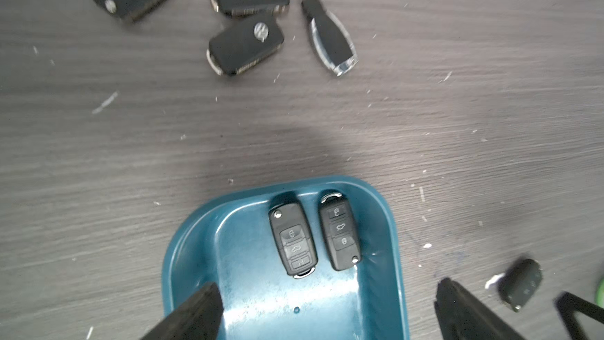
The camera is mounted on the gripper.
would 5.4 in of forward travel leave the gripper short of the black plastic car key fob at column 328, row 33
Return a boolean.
True
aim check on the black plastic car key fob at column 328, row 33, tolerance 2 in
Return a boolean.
False
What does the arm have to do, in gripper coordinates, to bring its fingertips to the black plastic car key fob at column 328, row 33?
Right by 0.1 in, up by 3.7 in, forward by 7.9 in
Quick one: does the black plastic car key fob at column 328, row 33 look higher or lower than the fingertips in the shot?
Higher
